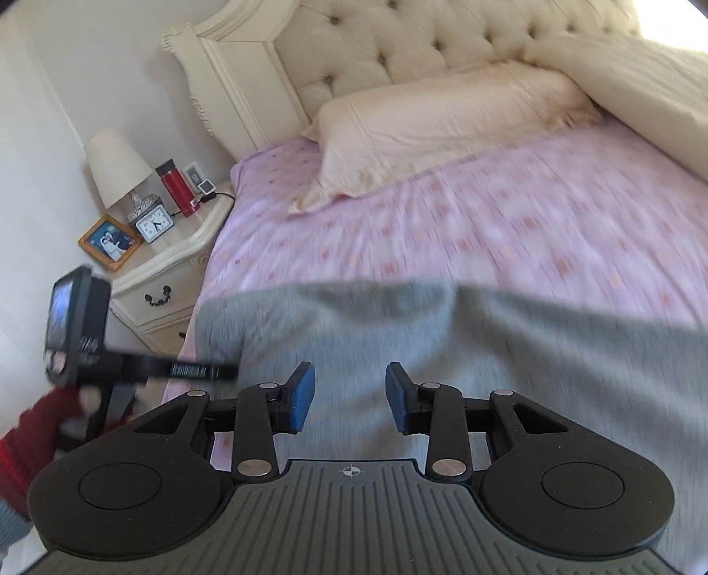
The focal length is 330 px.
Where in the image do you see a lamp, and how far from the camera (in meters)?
(117, 173), 0.755 meters

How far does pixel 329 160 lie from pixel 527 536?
0.560 metres

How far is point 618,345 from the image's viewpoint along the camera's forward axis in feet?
0.594

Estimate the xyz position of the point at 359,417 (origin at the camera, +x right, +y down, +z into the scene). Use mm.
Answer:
(5, 86, 223)

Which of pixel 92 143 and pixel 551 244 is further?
pixel 92 143

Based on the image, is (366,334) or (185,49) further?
(185,49)

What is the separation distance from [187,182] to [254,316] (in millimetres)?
903

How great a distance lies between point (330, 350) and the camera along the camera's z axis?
0.872ft

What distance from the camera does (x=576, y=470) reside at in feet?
0.157

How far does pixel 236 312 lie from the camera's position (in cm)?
32.4

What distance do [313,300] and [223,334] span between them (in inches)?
3.90

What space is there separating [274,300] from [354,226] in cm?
18.0

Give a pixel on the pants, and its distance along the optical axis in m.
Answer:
(442, 354), 0.234 m

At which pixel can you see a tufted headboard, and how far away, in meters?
[398, 40], 0.647 meters

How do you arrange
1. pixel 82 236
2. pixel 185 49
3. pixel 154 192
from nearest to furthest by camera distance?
1. pixel 185 49
2. pixel 82 236
3. pixel 154 192

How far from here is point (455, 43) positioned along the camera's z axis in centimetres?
64.4

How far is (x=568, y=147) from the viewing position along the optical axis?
41.2 centimetres

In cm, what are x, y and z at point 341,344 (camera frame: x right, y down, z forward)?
(-0.8, 3.9, 26.5)

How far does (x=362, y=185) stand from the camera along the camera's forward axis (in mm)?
536

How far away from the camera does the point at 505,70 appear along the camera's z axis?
562mm
